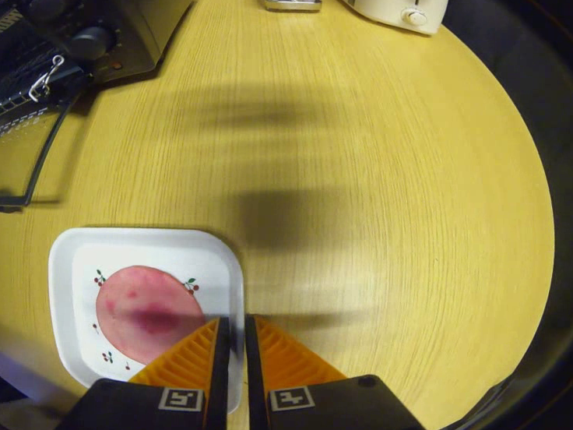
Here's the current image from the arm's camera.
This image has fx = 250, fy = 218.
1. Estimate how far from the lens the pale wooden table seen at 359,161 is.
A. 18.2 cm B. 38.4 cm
A
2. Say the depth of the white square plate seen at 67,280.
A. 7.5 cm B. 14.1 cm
B
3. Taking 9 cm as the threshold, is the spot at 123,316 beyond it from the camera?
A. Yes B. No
A
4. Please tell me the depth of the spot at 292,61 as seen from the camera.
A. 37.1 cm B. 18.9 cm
B
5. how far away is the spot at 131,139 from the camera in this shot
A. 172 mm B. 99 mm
A
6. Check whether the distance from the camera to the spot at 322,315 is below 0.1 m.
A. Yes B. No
B
